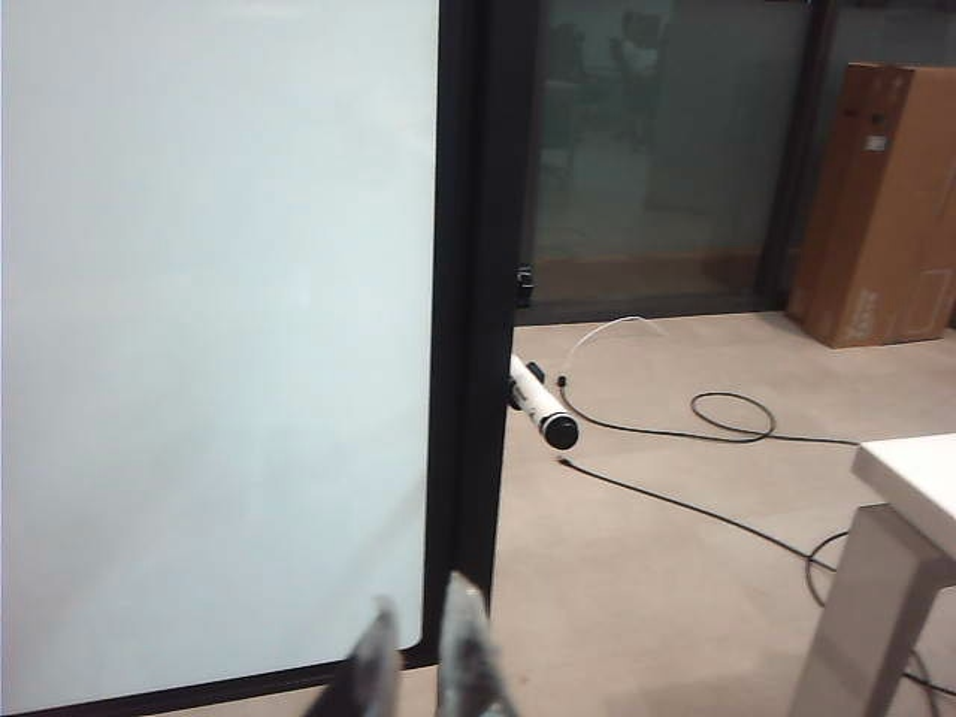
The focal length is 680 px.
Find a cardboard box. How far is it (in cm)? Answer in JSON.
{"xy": [877, 194], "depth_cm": 236.6}
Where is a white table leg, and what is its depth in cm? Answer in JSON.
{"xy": [874, 599], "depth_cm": 47.0}
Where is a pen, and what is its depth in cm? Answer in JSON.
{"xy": [538, 405], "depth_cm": 30.2}
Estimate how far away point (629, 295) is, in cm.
264.6
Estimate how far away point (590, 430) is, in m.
1.949
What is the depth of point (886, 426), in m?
2.066
